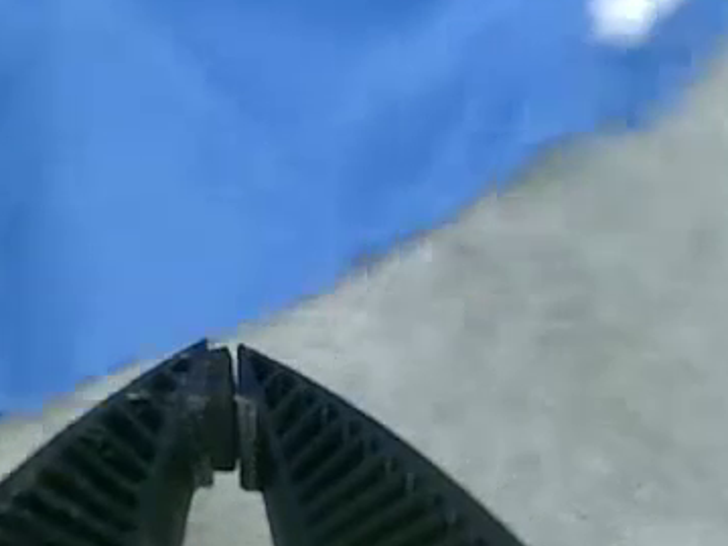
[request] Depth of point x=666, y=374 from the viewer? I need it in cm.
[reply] 28.6 cm
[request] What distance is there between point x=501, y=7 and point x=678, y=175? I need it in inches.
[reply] 2.9 in
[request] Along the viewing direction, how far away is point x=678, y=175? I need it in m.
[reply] 0.261 m
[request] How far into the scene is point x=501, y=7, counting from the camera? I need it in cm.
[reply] 22.7 cm
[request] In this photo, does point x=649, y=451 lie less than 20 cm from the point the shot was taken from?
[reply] no
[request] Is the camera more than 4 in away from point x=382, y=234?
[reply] yes
